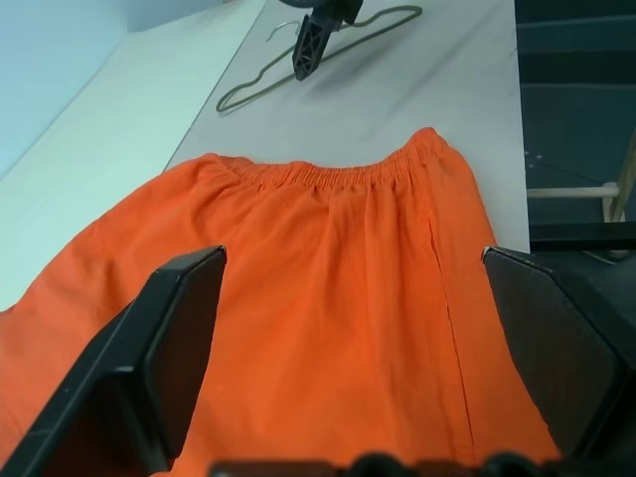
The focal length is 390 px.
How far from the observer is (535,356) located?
8.1 cm

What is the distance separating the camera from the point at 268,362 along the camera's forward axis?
249 millimetres

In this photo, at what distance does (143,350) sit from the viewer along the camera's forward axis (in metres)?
0.062

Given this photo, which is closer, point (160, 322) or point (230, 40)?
point (160, 322)

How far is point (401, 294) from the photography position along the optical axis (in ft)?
0.773

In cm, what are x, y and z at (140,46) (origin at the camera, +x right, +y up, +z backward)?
(-35.5, 38.8, -78.6)

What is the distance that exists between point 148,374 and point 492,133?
31.1 cm

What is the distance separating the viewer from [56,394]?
5.9 cm

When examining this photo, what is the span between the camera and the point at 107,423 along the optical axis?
61 millimetres

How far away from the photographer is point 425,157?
0.934 feet

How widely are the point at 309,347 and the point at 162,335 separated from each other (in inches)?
7.36

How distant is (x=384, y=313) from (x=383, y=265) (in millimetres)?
32

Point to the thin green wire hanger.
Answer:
(268, 91)

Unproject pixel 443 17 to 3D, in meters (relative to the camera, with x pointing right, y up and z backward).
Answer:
(0.141, 0.244, -0.429)

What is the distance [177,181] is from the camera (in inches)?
15.19

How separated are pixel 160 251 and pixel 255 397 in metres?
0.175

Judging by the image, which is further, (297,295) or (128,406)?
(297,295)

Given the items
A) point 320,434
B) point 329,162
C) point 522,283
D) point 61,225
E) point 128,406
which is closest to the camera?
point 128,406
